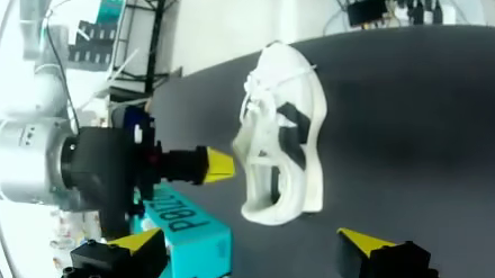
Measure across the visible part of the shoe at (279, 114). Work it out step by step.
Actual span: about 27.7 cm
Endpoints: (275, 226), (282, 44)
Span in the image = sqrt((282 - 275)^2 + (226 - 44)^2) = 182 px
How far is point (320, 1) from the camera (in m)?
1.148
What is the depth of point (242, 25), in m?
1.673
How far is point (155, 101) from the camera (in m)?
0.929
